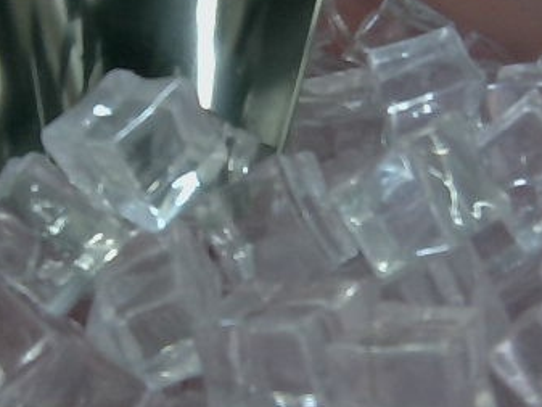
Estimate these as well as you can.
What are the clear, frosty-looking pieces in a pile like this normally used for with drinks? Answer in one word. Cooling
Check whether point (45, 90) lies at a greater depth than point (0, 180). yes
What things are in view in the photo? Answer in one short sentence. There is a pile of clear ice cubes and a shiny metallic object at the top left.
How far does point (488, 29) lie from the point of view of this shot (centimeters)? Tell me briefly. Looks like 22.2 cm.
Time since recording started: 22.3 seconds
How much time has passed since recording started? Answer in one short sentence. 22.3 seconds have passed since recording started.
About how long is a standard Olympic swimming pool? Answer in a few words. 50 metres long
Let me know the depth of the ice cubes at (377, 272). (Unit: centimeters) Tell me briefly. The depth is 15.1 cm.
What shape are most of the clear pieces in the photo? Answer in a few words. Roughly cube-shaped
